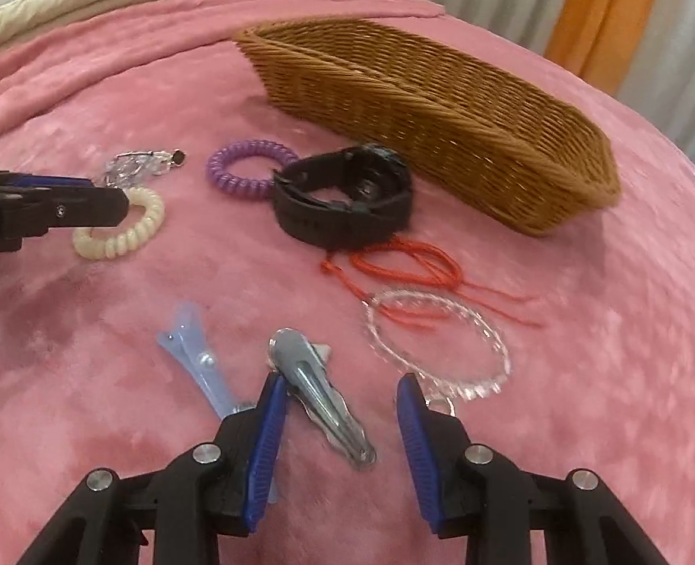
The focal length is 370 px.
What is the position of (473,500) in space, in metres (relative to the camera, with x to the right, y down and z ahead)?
(0.026, 0.044, 0.061)

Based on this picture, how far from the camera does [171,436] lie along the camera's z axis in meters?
0.106

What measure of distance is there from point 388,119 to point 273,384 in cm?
17.5

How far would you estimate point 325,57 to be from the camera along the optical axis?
0.646 ft

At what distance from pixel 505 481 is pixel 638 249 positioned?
297 mm

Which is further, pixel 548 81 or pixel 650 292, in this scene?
pixel 548 81

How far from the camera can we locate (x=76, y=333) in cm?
11.9

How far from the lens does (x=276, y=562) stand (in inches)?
3.41

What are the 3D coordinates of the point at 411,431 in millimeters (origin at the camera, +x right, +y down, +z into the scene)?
(18, 41, 93)

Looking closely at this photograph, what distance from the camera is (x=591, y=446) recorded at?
127 millimetres

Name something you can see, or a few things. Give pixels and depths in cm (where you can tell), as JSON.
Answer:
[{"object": "pale blue clip", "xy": [194, 351], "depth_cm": 12.7}, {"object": "cream tie", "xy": [120, 235]}, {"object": "silver hair clip", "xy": [322, 393], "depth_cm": 12.0}, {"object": "red cord", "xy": [399, 262]}, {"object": "clear bead bracelet", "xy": [440, 351]}]

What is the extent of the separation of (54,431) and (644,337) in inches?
12.43

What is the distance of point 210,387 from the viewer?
0.120 meters

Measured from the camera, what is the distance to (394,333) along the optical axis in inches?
5.91

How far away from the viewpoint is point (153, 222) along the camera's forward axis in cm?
16.1

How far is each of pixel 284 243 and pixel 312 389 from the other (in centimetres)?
7.8

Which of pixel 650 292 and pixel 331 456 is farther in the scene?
pixel 650 292

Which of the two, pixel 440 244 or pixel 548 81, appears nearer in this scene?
pixel 440 244
